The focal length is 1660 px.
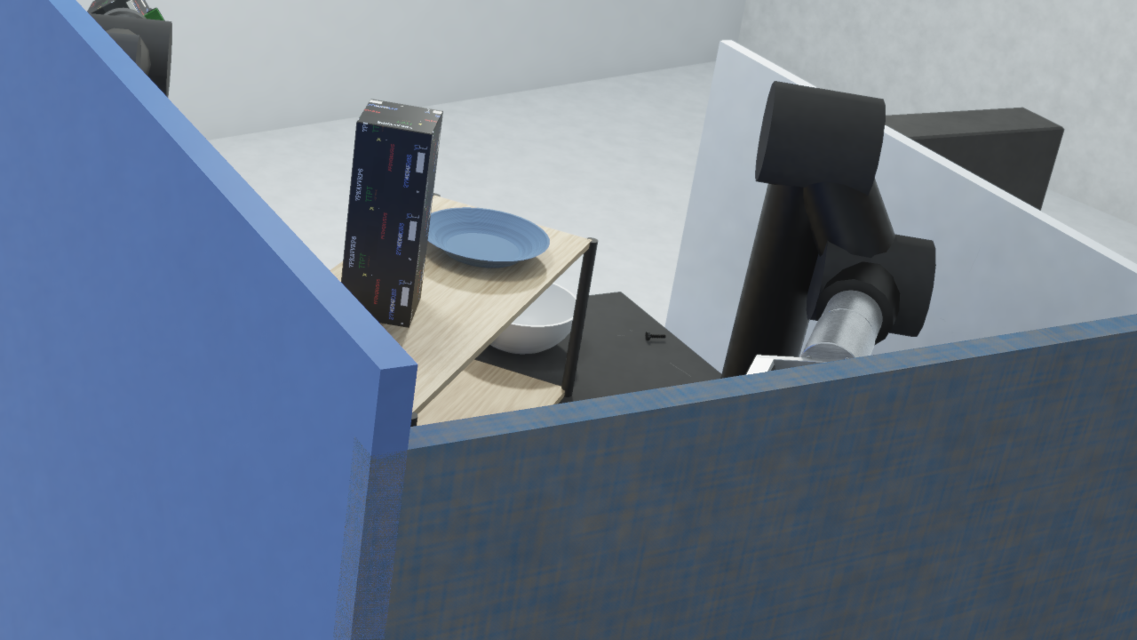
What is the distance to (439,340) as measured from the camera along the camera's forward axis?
5.538 feet

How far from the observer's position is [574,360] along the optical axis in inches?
80.53

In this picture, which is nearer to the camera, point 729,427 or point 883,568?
point 729,427

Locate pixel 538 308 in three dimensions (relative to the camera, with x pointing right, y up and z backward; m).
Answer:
(-0.040, 0.016, -2.224)

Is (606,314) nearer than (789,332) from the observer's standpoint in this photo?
No

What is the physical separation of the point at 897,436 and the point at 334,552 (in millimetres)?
362

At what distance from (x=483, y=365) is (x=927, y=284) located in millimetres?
699

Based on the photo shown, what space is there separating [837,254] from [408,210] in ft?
1.39

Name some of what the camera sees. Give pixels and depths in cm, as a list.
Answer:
- box (391, 208): 164.8 cm

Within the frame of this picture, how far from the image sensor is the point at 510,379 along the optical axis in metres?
2.07

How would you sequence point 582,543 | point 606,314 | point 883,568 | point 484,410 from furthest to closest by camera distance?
point 606,314 > point 484,410 > point 883,568 > point 582,543

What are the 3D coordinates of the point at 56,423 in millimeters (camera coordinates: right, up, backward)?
(-418, -84, -1356)

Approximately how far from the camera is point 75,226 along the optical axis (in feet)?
4.07

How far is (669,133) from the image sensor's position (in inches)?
208.07

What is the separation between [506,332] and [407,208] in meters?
0.47

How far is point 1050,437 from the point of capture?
110.7 centimetres

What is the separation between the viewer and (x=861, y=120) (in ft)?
5.01

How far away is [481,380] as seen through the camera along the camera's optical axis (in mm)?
2055
